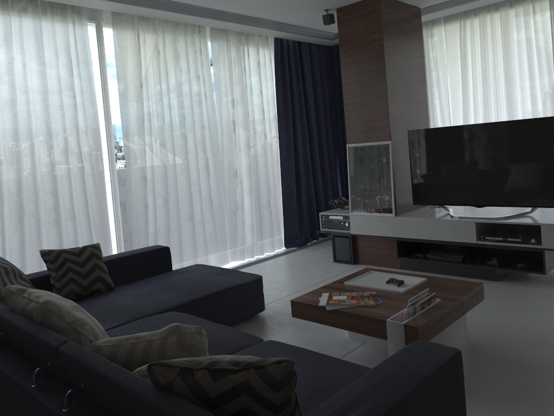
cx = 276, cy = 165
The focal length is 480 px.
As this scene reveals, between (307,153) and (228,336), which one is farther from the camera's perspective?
(307,153)

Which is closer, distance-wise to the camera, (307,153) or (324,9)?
(324,9)

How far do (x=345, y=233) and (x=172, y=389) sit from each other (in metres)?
3.68

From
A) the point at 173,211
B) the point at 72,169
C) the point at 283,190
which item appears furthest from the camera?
the point at 283,190

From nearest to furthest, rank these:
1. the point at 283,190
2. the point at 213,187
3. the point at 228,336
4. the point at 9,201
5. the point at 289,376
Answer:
the point at 289,376, the point at 228,336, the point at 9,201, the point at 213,187, the point at 283,190

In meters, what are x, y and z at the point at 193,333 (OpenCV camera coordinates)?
(-0.28, 0.57, 1.61)

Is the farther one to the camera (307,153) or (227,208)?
(307,153)

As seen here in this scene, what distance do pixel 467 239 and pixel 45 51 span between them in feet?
12.5

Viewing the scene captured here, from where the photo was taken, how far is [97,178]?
13.7ft

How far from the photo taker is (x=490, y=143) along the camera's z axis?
3961 mm

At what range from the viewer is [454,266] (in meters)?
4.11

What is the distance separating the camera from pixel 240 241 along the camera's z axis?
5.31m

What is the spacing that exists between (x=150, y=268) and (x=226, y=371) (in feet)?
8.93

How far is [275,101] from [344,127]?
1.18 metres

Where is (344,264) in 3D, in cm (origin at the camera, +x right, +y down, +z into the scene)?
(68, 100, 483)

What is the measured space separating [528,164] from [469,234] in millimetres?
716

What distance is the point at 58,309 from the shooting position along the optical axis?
1927 millimetres

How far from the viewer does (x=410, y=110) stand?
473 centimetres

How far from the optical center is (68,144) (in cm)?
403

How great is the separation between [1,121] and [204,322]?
2.36 m

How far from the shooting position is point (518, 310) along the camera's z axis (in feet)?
10.6

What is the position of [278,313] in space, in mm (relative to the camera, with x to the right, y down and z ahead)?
(10, 1102, 3560)

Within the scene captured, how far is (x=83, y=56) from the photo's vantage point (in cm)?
414
